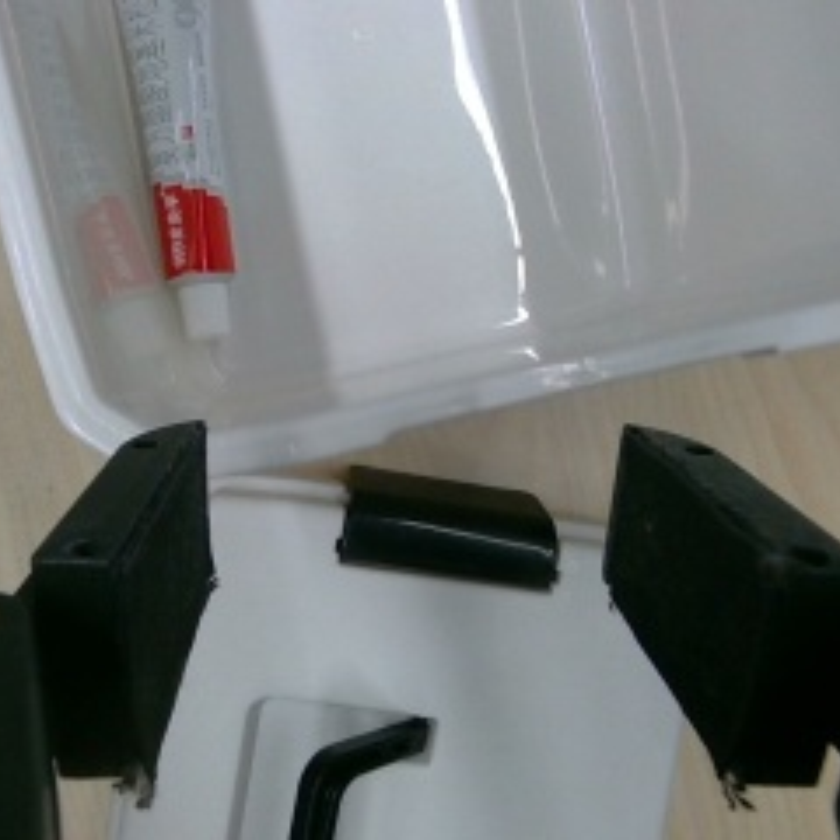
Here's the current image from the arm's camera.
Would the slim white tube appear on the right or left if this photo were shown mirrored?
right

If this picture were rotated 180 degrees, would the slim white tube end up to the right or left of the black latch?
right

